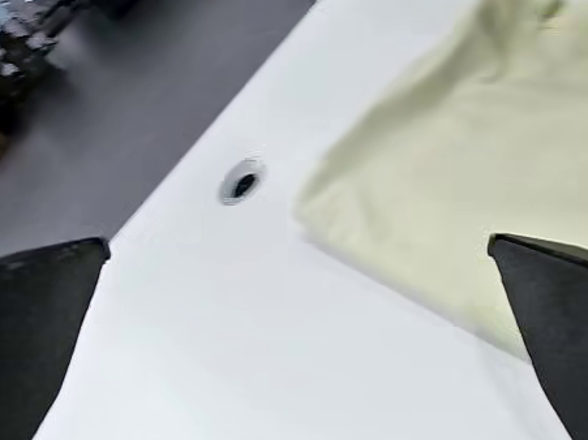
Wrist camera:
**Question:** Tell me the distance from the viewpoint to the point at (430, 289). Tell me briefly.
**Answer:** Seen from the camera, the point at (430, 289) lies at a depth of 0.236m.

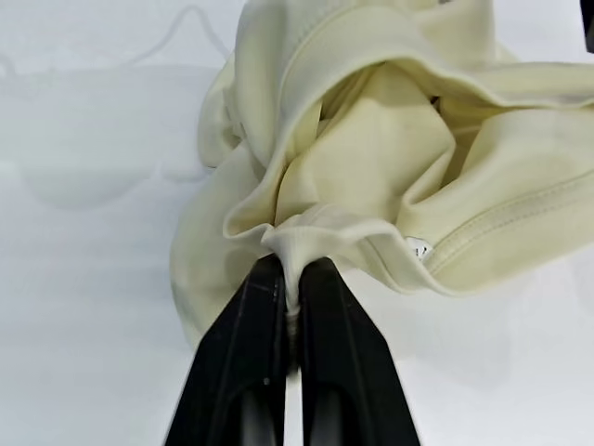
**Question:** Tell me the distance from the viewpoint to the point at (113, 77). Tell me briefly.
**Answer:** Seen from the camera, the point at (113, 77) lies at a depth of 0.173m.

